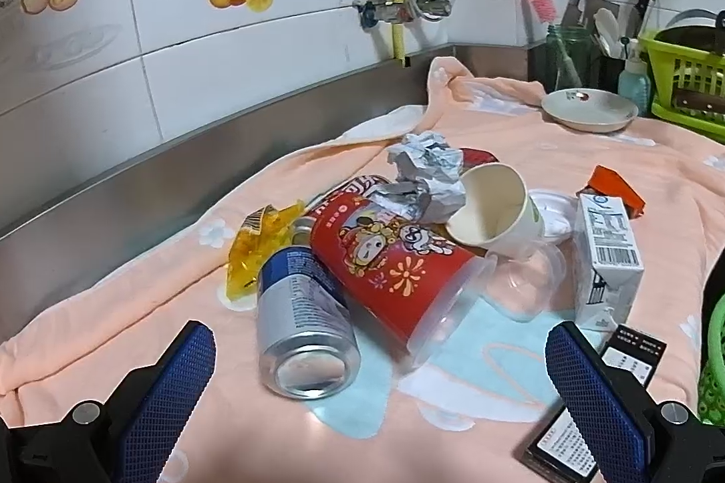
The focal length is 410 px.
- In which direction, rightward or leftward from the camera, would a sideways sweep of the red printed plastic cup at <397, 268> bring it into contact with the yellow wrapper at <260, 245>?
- leftward
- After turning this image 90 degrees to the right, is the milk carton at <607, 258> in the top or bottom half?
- bottom
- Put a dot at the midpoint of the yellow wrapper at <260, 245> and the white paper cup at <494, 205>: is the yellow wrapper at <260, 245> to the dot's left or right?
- left
